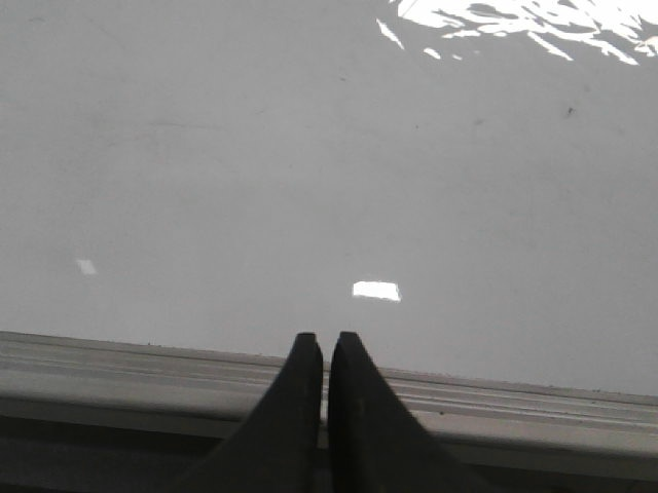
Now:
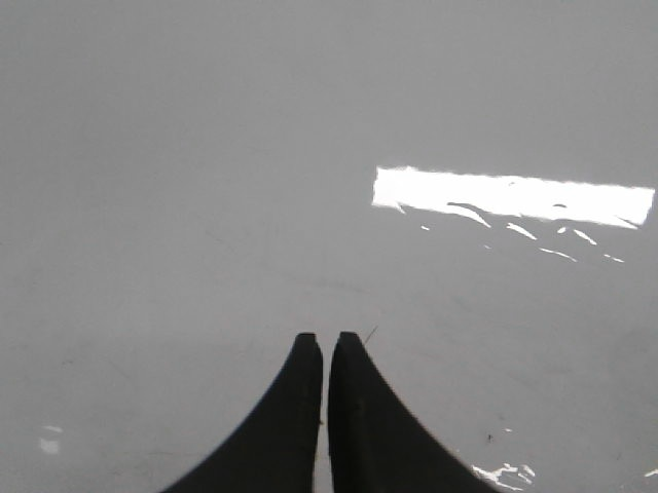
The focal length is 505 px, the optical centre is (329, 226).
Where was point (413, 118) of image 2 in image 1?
out of view
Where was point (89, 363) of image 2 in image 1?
[68, 16]
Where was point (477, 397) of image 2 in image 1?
[569, 66]
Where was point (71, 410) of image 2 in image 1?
[53, 72]
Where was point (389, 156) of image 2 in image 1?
out of view
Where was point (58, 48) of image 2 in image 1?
out of view
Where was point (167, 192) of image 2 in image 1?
out of view
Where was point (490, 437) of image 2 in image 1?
[581, 112]
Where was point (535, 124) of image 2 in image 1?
out of view
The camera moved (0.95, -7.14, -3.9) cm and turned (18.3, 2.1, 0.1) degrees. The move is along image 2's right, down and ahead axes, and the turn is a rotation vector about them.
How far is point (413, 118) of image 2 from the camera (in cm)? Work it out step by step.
In image 1: out of view, so can't triangulate
Depth: about 26.7 cm
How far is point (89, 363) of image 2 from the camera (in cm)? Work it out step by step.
In image 1: (68, 16)
Lens distortion: small
With the camera's turn undone = (68, 16) rotated by (-18.3, -2.1, -0.1) degrees = (65, 186)
Parallax in y = 186 - 363 = -177 px
Pixels from centre = 186 - 226 = -40 px
Depth = (focal length * move down - pixels from centre * move ahead) / parallax = (505 * (-7.14) - (-40) * (-3.9)) / (-177) = (-3605.7 - 156) / (-177) = -3761.7 / (-177) = 21.3 cm
